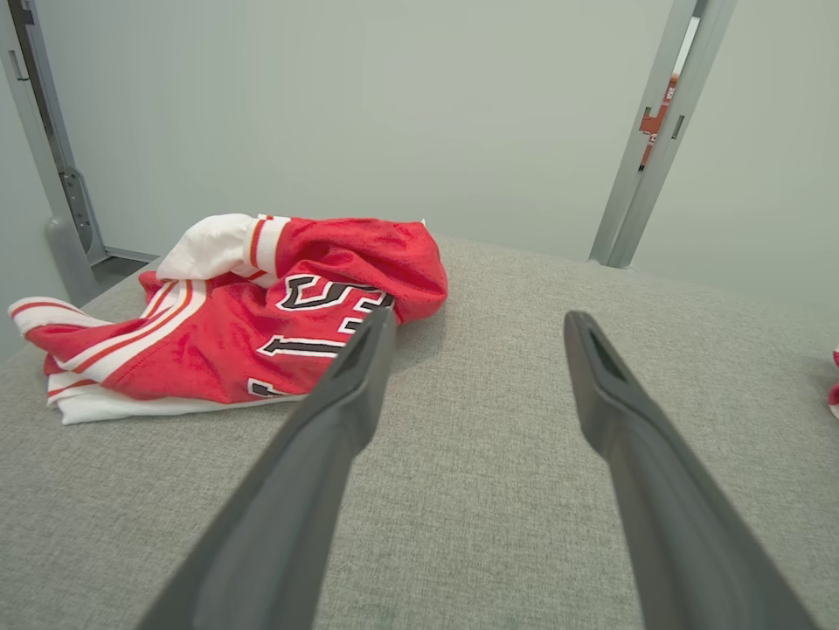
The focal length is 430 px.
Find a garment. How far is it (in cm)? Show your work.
Position in the image: (266, 287)
Edges: (48, 396), (426, 231)
Apparent size = √((426 − 48)² + (396 − 231)²) = 412 px
Physical size ≈ 21.9 cm
Depth = focal length × physical size ÷ apparent size = 430 × 21.9 ÷ 412 = 22.9 cm
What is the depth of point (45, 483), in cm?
18.2
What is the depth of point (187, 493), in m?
0.188
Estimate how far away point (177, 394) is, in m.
0.209
